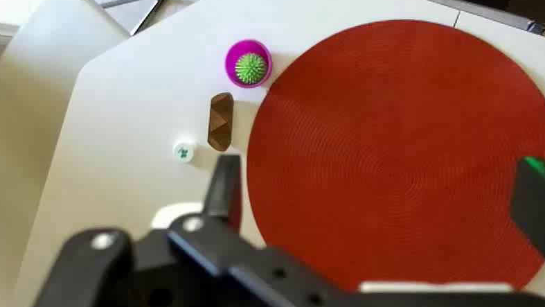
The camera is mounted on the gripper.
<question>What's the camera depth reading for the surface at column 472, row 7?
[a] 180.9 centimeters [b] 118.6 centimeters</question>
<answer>[b]</answer>
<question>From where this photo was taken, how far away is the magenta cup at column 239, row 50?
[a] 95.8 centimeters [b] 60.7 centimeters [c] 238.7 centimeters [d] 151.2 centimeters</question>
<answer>[b]</answer>
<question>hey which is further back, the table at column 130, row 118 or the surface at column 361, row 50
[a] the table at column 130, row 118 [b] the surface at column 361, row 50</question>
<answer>[a]</answer>
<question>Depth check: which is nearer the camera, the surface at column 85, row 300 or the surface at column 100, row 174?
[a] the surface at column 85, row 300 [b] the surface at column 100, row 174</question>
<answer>[a]</answer>
